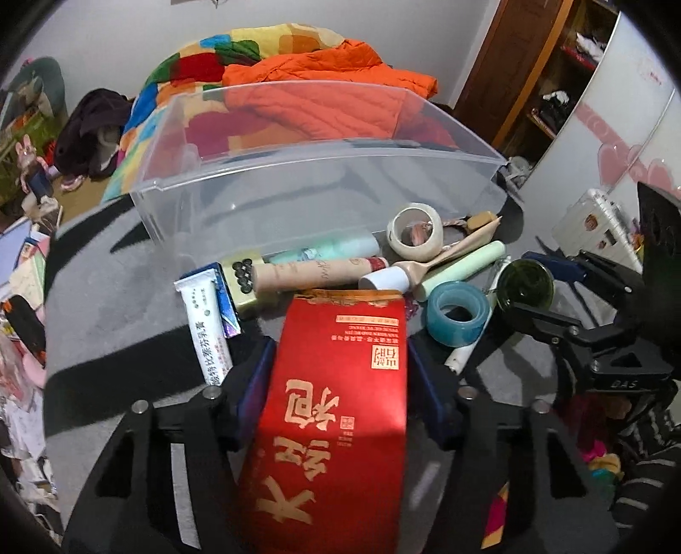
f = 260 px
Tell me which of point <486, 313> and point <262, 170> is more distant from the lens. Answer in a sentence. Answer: That's point <486, 313>.
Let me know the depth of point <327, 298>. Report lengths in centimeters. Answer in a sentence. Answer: The camera is 12.2 cm from point <327, 298>.
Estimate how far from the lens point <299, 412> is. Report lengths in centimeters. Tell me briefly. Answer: 8.2 cm from the camera.
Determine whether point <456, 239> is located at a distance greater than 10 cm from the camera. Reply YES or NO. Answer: YES
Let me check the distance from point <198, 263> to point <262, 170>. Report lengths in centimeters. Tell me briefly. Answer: Roughly 7.1 cm.
